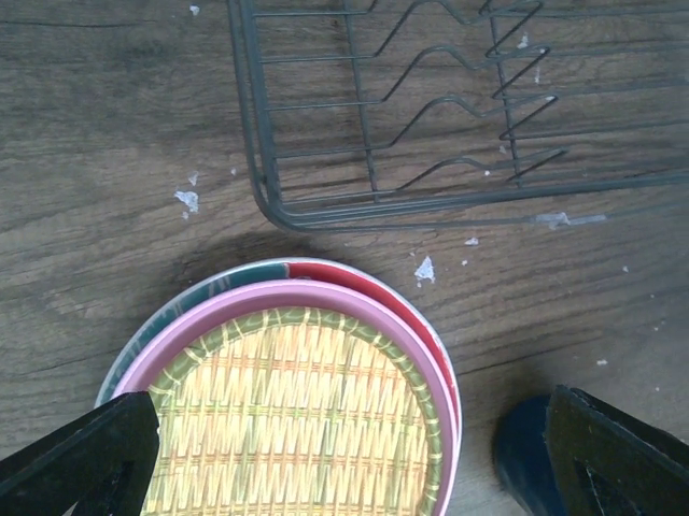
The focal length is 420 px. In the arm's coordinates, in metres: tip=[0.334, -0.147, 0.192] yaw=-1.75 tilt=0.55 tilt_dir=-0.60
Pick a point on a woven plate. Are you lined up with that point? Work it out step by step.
Woven plate: pixel (295, 413)
Where the gripper would land: (287, 340)
Gap right in the picture ≈ 0.005 m
Gap up in the picture ≈ -0.043 m
Picture right, in the arm's axes = (cos(yaw), sin(yaw)) = (cos(-1.75), sin(-1.75)) = (-0.178, -0.984)
Picture up, in the arm's axes = (-sin(yaw), cos(yaw)) = (0.984, -0.178)
Move = gap right × picture right + gap up × picture up = 0.005 × (-0.178, -0.984) + (-0.043) × (0.984, -0.178) = (-0.043, 0.003) m
Goal = tip + move = (0.334, -0.147) + (-0.043, 0.003) = (0.291, -0.144) m
Distance to move = √((-0.043)² + 0.003²) = 0.043 m
Lined up (within 0.02 m)? 0.043 ≥ 0.02, so no
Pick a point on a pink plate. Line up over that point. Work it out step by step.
Pink plate: pixel (248, 300)
Where the gripper would land: (287, 340)
Gap right in the picture ≈ -0.021 m
Gap up in the picture ≈ 0.023 m
Picture right, in the arm's axes = (cos(yaw), sin(yaw)) = (cos(-1.75), sin(-1.75)) = (-0.178, -0.984)
Picture up, in the arm's axes = (-sin(yaw), cos(yaw)) = (0.984, -0.178)
Move = gap right × picture right + gap up × picture up = -0.021 × (-0.178, -0.984) + 0.023 × (0.984, -0.178) = (0.026, 0.017) m
Goal = tip + move = (0.334, -0.147) + (0.026, 0.017) = (0.360, -0.130) m
Distance to move = √(0.026² + 0.017²) = 0.031 m
Lined up already (within 0.02 m)? 0.031 ≥ 0.02, so no
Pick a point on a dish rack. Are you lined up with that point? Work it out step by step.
Dish rack: pixel (403, 113)
Where the gripper would land: (287, 340)
Gap right in the picture ≈ 0.084 m
Gap up in the picture ≈ 0.151 m
Picture right, in the arm's axes = (cos(yaw), sin(yaw)) = (cos(-1.75), sin(-1.75)) = (-0.178, -0.984)
Picture up, in the arm's axes = (-sin(yaw), cos(yaw)) = (0.984, -0.178)
Move = gap right × picture right + gap up × picture up = 0.084 × (-0.178, -0.984) + 0.151 × (0.984, -0.178) = (0.134, -0.110) m
Goal = tip + move = (0.334, -0.147) + (0.134, -0.110) = (0.468, -0.257) m
Distance to move = √(0.134² + (-0.110)²) = 0.173 m
Lined up (within 0.02 m)? 0.173 ≥ 0.02, so no
